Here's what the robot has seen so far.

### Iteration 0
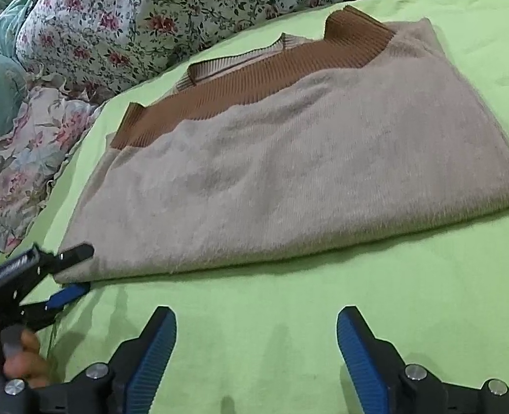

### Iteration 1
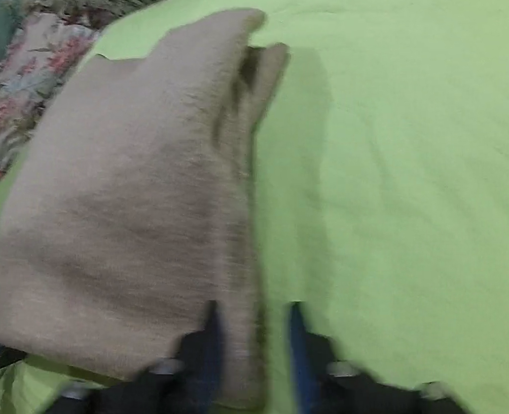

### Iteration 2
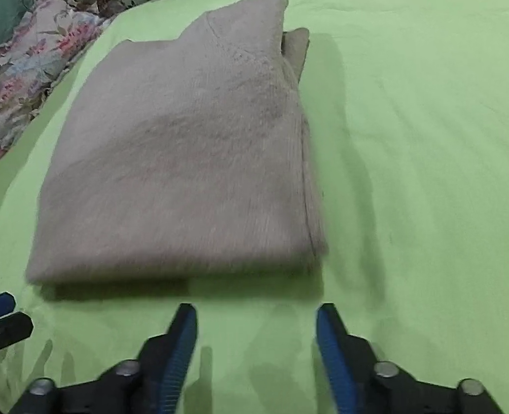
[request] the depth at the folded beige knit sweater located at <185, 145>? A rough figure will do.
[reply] 172 mm
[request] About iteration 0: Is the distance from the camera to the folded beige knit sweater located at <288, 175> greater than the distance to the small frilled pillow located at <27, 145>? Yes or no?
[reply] No
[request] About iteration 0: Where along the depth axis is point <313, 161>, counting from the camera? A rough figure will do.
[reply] 229 mm
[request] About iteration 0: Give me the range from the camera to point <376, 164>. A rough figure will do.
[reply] 197 mm
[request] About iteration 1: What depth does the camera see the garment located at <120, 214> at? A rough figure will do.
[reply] 140 mm
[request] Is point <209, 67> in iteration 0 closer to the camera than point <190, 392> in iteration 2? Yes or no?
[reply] No
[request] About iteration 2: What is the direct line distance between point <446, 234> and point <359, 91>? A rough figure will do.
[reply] 130 mm
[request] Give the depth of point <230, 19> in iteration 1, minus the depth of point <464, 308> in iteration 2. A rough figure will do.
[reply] 87 mm
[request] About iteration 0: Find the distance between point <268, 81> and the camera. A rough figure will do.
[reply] 327 mm
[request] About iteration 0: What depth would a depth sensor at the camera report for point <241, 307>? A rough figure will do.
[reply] 201 mm
